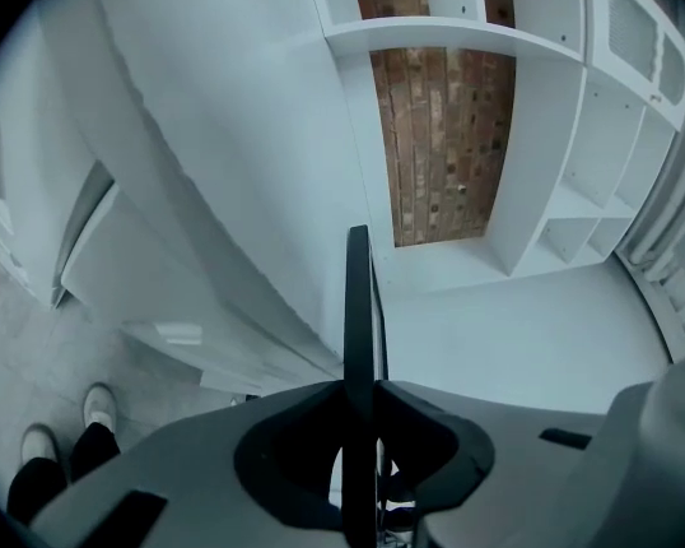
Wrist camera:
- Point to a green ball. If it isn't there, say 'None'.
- None
